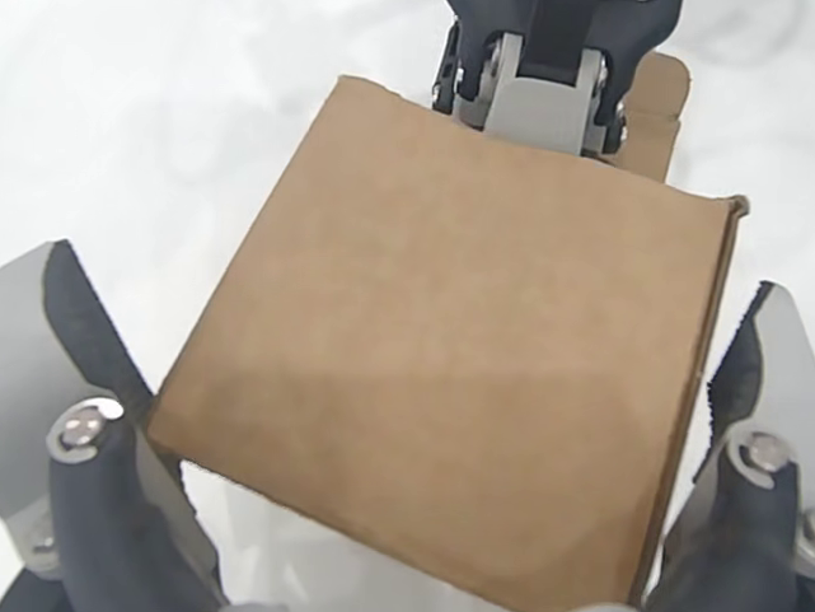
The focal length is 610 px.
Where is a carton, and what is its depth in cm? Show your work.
Location: (448, 368)
Endpoints: (221, 279), (688, 425)
Size in the image = sqrt((688 - 221)**2 + (425 - 279)**2) = 489 px
Actual size ~ 8.2 cm
Depth = focal length * actual size / size in the image = 610 * 8.2 / 489 = 10.2 cm
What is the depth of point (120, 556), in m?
0.067
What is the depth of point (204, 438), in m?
0.096
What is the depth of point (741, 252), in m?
0.196
